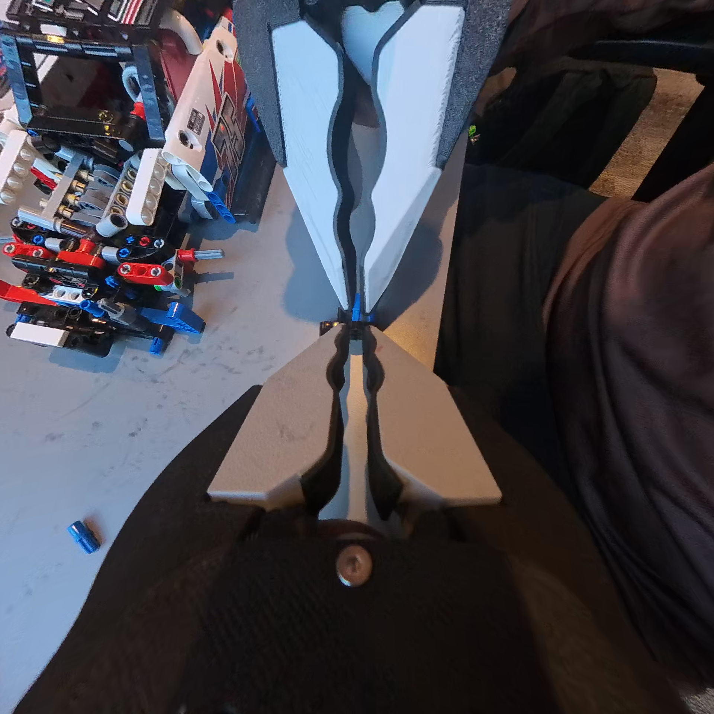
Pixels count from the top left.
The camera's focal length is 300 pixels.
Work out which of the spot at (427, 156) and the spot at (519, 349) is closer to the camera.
the spot at (427, 156)
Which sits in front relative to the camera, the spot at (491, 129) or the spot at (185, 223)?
the spot at (185, 223)
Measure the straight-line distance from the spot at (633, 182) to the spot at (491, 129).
~66 cm
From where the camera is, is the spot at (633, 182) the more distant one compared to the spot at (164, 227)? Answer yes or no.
yes
